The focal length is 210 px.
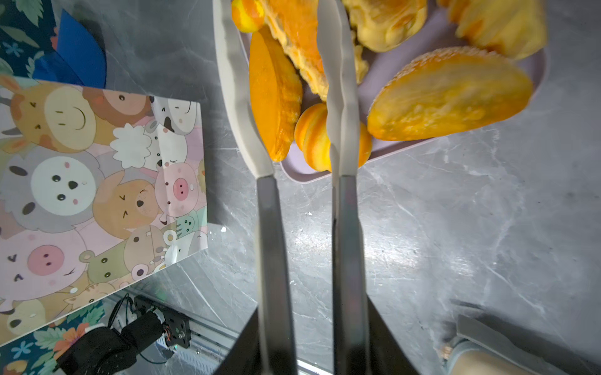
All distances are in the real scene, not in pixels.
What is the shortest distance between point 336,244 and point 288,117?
0.601 ft

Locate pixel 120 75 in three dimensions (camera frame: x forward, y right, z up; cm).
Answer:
(42.6, -39.5, 20.1)

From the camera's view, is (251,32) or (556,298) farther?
(251,32)

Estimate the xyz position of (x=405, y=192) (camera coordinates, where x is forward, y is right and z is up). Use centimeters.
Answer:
(23.7, 10.1, -1.2)

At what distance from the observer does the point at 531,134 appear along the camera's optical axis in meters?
0.18

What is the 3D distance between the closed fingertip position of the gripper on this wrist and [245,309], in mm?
353

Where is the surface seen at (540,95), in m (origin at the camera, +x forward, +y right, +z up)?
(0.180, 0.193, 0.068)

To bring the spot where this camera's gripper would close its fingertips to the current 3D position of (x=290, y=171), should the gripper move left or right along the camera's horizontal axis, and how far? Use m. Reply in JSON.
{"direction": "left", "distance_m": 0.032}

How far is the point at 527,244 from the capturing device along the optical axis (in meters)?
0.20

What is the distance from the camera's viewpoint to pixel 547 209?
0.619 feet

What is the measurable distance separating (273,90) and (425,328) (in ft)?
1.01

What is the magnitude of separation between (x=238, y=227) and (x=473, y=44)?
357mm

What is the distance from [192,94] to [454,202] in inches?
15.95

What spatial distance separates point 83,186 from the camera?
21.1 cm

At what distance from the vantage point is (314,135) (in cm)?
20.8

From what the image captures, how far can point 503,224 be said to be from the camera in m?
0.20

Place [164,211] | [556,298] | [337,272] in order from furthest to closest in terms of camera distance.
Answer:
[164,211]
[556,298]
[337,272]

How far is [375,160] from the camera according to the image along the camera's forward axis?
0.803ft

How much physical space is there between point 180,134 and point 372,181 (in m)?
0.27

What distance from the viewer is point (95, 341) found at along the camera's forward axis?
390 mm

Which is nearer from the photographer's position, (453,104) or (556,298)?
(453,104)

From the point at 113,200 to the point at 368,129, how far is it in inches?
11.29

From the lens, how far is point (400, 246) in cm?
24.8

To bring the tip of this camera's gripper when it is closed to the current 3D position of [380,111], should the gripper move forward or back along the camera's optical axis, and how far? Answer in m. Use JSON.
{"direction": "forward", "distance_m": 0.091}

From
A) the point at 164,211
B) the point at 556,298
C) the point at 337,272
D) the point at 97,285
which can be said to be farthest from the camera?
the point at 164,211

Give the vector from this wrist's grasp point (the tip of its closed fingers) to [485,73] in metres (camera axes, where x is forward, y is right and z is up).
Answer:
(0.049, 0.117, 0.119)
